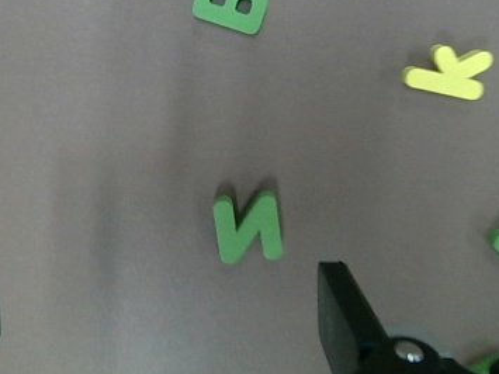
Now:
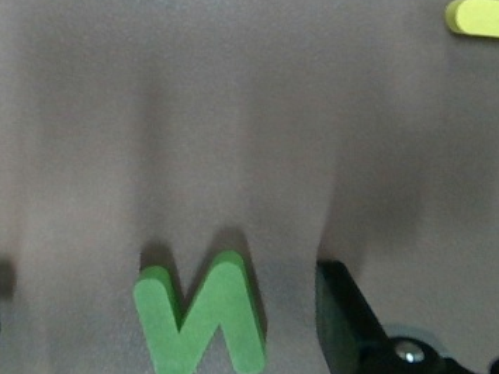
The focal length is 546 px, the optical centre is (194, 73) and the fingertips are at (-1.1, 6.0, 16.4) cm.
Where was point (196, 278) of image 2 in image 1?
[247, 204]
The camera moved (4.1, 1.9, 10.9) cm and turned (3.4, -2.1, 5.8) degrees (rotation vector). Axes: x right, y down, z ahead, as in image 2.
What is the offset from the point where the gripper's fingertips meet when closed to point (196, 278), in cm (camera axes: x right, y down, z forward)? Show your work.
In image 1: (247, 204)
Lens distortion: small
With the camera's turn undone = (247, 204) rotated by (-3.4, 2.1, -5.8) degrees = (283, 232)
Disparity in x = 283 − 196 = 87 px
Pixels from centre = 283 − 194 = 89 px
Depth = (focal length × move right − pixels from centre × move ahead) / disparity = (546 × 4.1 − 89 × 10.9) / 87 = (2238.6 − 970.1) / 87 = 1268.5 / 87 = 14.6 cm
Right of the camera = (x − centre x) × depth / focal length = (196 − 194) × 14.6 / 546 = 0.1 cm
Down from the camera = (y − centre y) × depth / focal length = (278 − 73) × 14.6 / 546 = 5.5 cm
From the fingertips = (right, down, depth) − fingertips = (0.1, 5.5, 14.6) − (-1.1, 6.0, 16.4) = (1.2, -0.5, -1.8) cm
Between the fingers? yes
